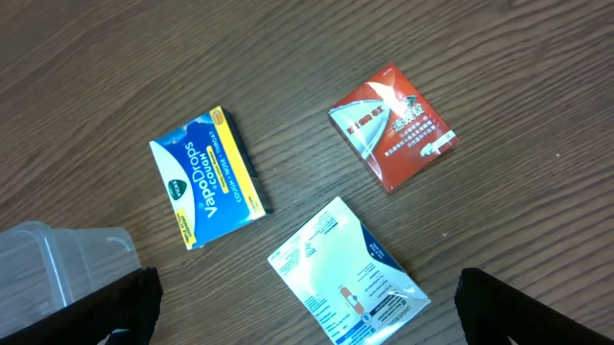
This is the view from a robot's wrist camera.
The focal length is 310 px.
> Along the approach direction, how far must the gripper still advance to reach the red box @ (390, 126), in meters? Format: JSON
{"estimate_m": 0.180}
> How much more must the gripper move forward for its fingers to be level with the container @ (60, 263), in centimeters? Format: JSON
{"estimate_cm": 10.6}
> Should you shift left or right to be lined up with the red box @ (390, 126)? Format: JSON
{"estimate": "right"}
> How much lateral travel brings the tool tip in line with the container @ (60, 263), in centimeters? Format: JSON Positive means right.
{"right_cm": -18.0}
